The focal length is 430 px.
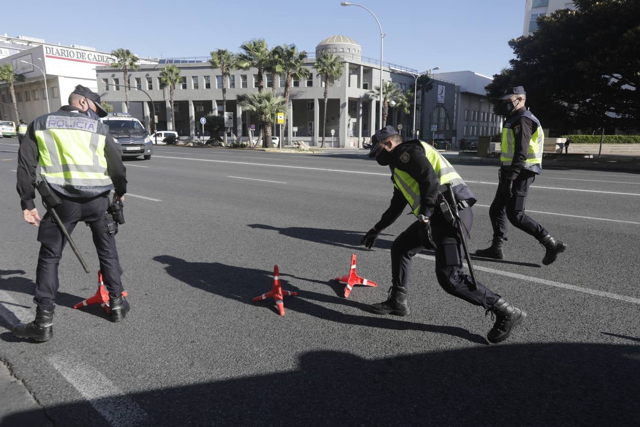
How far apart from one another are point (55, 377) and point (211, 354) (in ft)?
3.15

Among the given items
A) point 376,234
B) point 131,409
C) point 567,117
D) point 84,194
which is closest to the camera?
point 131,409

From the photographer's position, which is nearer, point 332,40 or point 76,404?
point 76,404

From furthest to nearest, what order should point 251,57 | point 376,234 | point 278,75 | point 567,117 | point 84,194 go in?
point 278,75
point 251,57
point 567,117
point 376,234
point 84,194

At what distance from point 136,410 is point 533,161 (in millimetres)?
4635

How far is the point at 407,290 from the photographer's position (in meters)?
4.11

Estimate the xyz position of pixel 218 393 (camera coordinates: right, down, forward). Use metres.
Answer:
(-0.60, 1.06, 2.55)

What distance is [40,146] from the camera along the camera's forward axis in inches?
122

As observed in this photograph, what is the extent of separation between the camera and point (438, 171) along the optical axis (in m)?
3.21

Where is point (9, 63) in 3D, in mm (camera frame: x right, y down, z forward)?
(-55244, -26590, 76562)

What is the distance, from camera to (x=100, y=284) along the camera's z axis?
12.1ft

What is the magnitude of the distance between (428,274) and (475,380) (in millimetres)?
1940

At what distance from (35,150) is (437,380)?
10.5 ft

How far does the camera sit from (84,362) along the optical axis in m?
2.90

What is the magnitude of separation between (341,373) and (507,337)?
1.27m

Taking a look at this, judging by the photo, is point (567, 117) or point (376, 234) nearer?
point (376, 234)

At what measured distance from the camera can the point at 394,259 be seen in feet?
11.7

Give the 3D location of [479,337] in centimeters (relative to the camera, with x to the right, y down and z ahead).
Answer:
(119, 93, 323)

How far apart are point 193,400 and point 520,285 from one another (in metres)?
3.22

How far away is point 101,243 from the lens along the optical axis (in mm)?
3430

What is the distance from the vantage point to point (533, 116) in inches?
193

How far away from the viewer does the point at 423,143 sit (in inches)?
125

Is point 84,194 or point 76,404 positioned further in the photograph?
point 84,194
